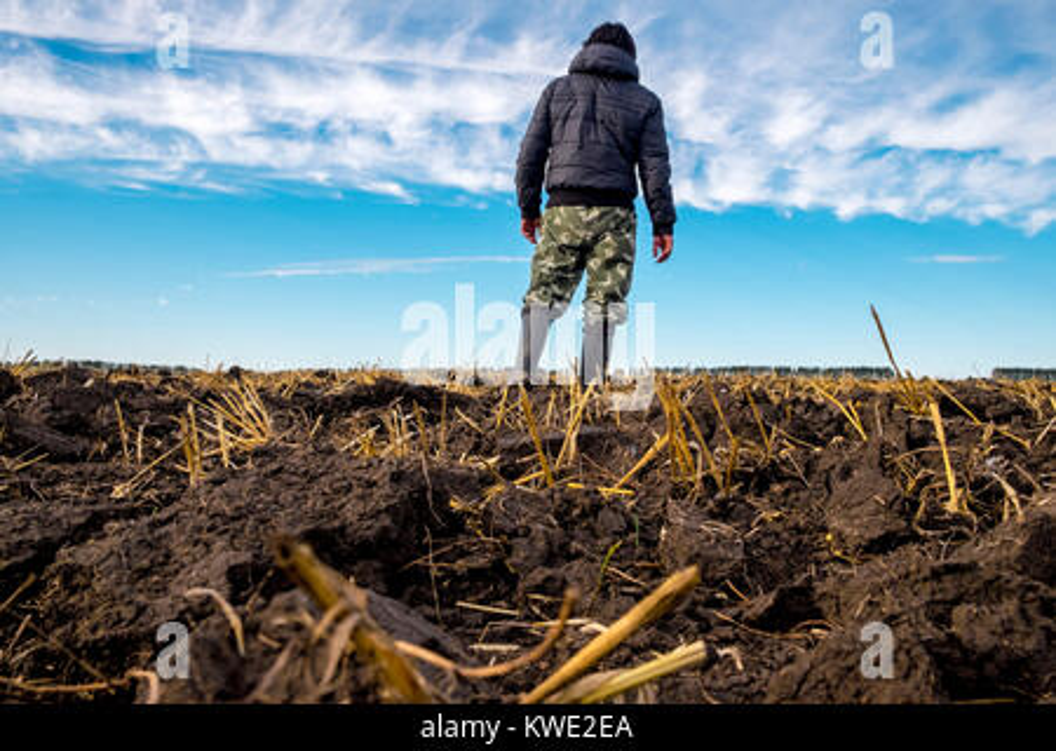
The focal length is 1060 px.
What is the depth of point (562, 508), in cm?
251.2
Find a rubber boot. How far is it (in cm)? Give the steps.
Position in the image: (533, 343)
Endpoints: (529, 386), (536, 306)
Span in pixels = √((536 − 529)² + (386 − 306)²) = 80 px
Actual span ≈ 37.1 cm
Depth = focal length × actual span ÷ span in pixels = 1060 × 37.1 ÷ 80 = 491.6 cm
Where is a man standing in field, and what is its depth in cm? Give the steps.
Position in the image: (592, 198)
Endpoints: (583, 381), (616, 24)
Span in pixels = √((616 − 583)² + (381 − 24)²) = 359 px
Actual span ≈ 166.9 cm
Depth = focal length × actual span ÷ span in pixels = 1060 × 166.9 ÷ 359 = 492.8 cm
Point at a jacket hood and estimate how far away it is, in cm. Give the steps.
Position in the image: (604, 62)
Endpoints: (573, 59), (637, 66)
Span in pixels = √((637 − 573)² + (66 − 59)²) = 64 px
Actual span ≈ 29.9 cm
Depth = focal length × actual span ÷ span in pixels = 1060 × 29.9 ÷ 64 = 495.2 cm
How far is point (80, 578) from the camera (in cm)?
232.2
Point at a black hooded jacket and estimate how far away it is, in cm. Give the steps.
Position in the image: (597, 141)
Endpoints: (592, 45), (599, 205)
Span in pixels = √((599 − 592)² + (205 − 45)²) = 160 px
Actual span ≈ 74.5 cm
Depth = focal length × actual span ÷ span in pixels = 1060 × 74.5 ÷ 160 = 493.6 cm
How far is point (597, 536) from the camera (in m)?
2.482
